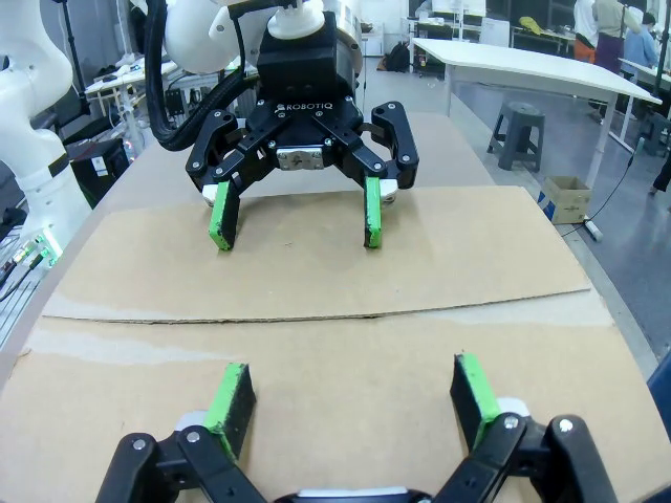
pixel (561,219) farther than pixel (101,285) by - 157.5 centimetres.
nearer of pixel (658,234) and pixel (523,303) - Pixel (523,303).
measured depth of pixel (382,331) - 17.8 centimetres.
